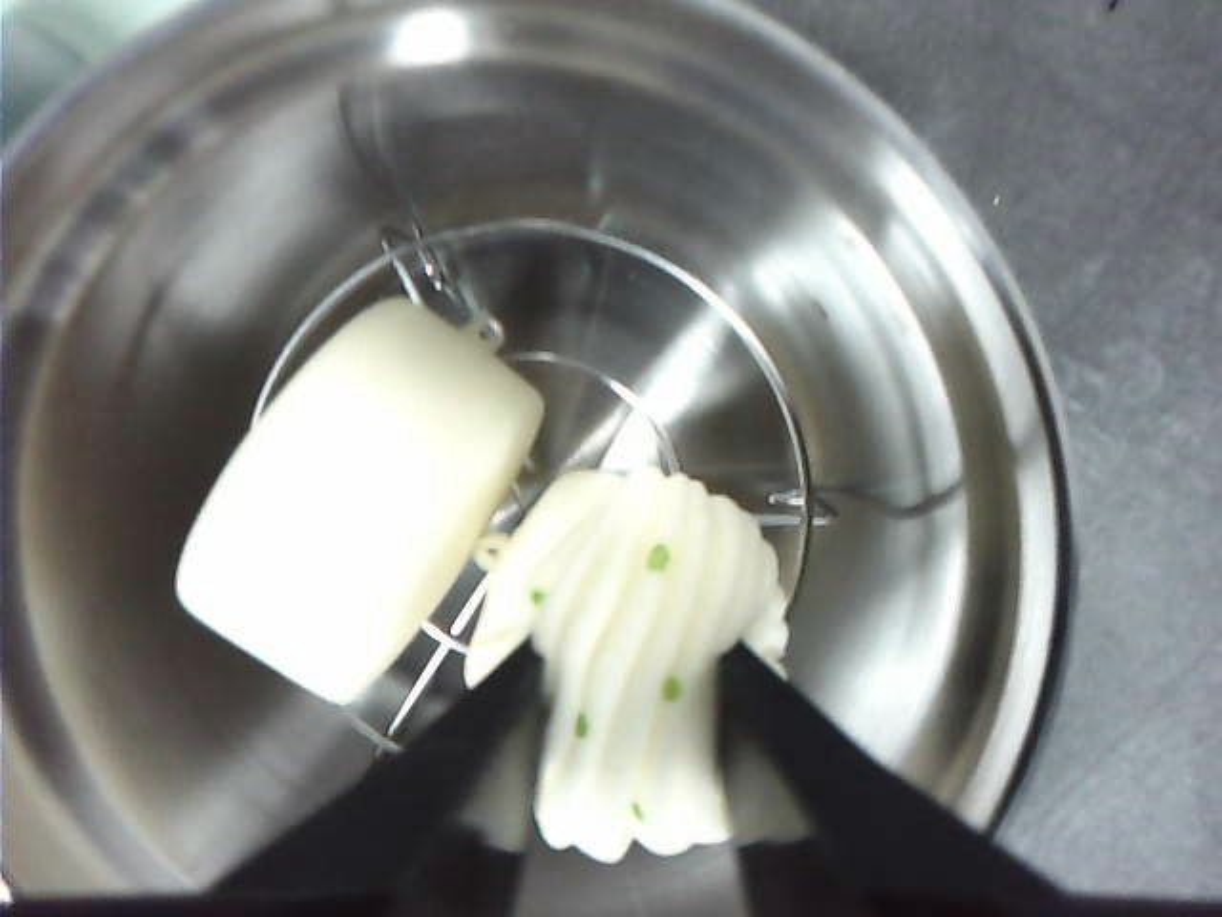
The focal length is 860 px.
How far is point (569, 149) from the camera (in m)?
0.17
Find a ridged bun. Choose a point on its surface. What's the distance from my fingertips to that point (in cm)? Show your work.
Where the fingertips would meet: at (633, 662), depth: about 12.3 cm
Ridged bun: at (640, 652), depth: about 10.9 cm
Ahead = object depth - fingertip depth = 10.9 - 12.3 = -1.4 cm
Right of the fingertips: about 0.1 cm
Down from the fingertips: about -0.5 cm
Distance = sqrt(ahead^2 + right^2 + down^2) = sqrt((-1.4)^2 + 0.1^2 + (-0.5)^2) = 1.5 cm
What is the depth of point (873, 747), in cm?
16.1
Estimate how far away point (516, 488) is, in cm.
15.2
